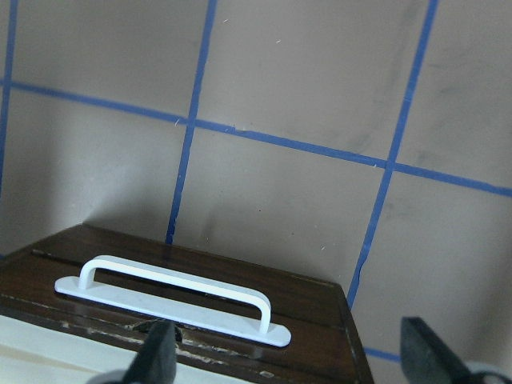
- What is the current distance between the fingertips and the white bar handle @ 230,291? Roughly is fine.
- 16 centimeters
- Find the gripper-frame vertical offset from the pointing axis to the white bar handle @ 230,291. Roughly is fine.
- down by 4 centimeters
